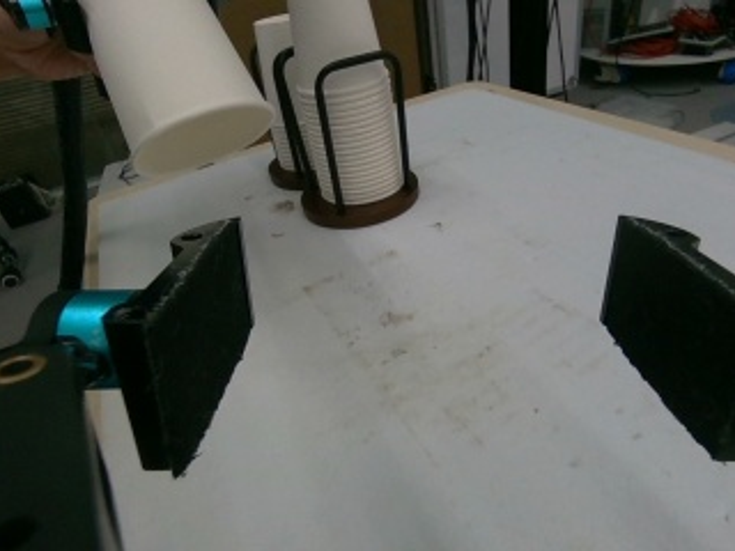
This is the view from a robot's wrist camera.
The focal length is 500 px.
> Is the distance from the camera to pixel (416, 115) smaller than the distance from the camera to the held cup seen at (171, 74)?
no
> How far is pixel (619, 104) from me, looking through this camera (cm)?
It's about 234 centimeters away.
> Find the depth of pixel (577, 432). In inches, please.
Its depth is about 9 inches.
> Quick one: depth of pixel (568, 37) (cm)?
That's 232 centimeters.
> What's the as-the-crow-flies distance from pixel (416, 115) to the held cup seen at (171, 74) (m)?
It comes to 0.46 meters.
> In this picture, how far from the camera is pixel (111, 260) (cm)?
44 centimeters, roughly.
